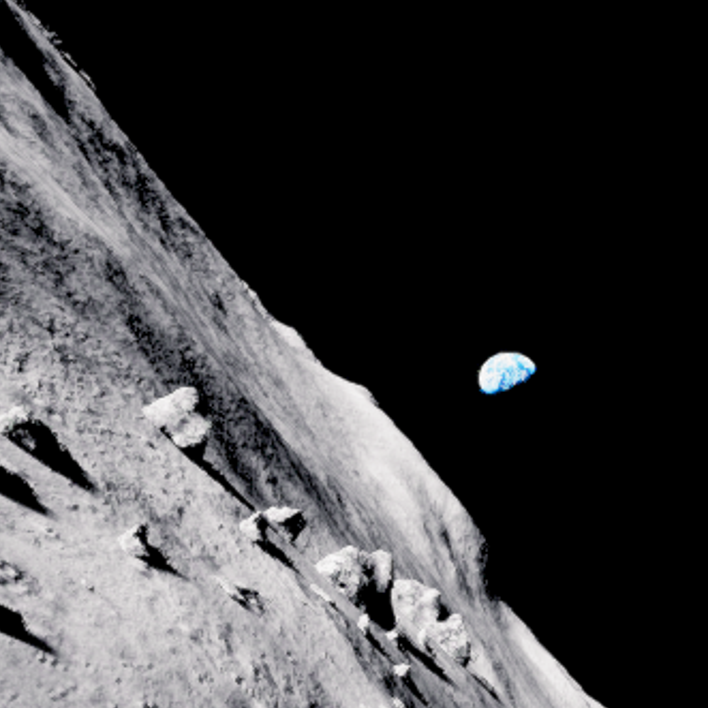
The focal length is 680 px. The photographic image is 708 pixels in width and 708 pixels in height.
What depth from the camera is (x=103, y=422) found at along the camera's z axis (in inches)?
1960

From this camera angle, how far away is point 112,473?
3997 centimetres

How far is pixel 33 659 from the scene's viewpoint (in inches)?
587

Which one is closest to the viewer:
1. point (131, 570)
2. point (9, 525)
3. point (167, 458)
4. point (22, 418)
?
point (9, 525)

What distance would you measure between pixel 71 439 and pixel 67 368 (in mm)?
13664

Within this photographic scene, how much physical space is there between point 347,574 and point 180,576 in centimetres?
4098

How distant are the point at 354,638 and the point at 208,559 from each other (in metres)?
16.8

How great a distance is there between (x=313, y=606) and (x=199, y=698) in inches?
1128

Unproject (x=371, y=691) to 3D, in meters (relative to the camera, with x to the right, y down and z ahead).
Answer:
(0.96, 20.18, 37.66)

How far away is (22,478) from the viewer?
29.1m

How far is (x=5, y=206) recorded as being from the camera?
72.1 meters

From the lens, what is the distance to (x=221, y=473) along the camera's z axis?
7035cm

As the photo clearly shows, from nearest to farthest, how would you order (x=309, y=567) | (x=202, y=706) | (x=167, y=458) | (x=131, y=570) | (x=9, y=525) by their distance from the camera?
1. (x=202, y=706)
2. (x=9, y=525)
3. (x=131, y=570)
4. (x=167, y=458)
5. (x=309, y=567)

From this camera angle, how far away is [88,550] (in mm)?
26553

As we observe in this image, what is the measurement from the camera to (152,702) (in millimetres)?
17345

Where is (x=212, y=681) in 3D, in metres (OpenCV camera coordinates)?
(-4.91, 11.40, 22.34)

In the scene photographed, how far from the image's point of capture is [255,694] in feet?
80.5

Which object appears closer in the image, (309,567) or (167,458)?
(167,458)

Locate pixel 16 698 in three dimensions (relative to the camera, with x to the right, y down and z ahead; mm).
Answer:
(-6780, 6960, 13136)

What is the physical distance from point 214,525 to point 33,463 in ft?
59.2

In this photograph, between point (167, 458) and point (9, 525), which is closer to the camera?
point (9, 525)

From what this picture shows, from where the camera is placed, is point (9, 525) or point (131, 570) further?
point (131, 570)

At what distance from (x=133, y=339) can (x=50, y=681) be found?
7116 cm
